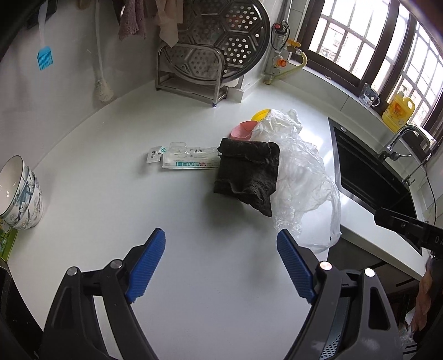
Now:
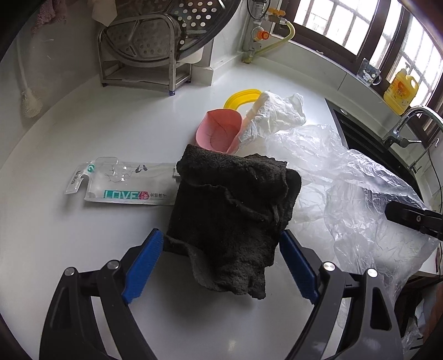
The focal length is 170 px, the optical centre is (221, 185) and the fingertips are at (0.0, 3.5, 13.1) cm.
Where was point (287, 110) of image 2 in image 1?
[283, 117]
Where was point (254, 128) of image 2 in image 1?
[260, 125]
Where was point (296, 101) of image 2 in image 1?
[292, 114]
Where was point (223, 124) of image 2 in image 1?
[249, 130]
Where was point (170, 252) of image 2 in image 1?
[218, 194]
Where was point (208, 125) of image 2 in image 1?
[240, 129]
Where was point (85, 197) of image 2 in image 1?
[163, 165]
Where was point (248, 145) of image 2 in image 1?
[258, 136]
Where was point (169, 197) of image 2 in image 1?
[216, 164]
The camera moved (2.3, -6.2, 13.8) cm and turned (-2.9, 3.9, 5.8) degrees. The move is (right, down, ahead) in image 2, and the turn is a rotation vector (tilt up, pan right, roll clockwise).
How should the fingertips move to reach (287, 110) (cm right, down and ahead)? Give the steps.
In image 1: (283, 117)
Lens distortion: too large to triangulate
Depth by eye ≈ 18.9 cm
Right of the camera ≈ 8.3 cm
Down from the camera ≈ -9.5 cm
Offset = (right, down, depth) − fingertips = (8.3, -9.5, 18.9) − (0.0, 3.5, 13.1) = (8.3, -13.0, 5.8) cm
Would the fingertips close on that exact spot? no
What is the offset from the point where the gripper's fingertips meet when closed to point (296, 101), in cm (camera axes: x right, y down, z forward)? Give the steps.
In image 1: (292, 114)
Lens distortion: too large to triangulate
Depth by eye ≈ 20.1 cm
Right of the camera ≈ 10.5 cm
Down from the camera ≈ -11.7 cm
Offset = (right, down, depth) − fingertips = (10.5, -11.7, 20.1) − (0.0, 3.5, 13.1) = (10.5, -15.2, 7.0) cm
Would the fingertips close on that exact spot? no
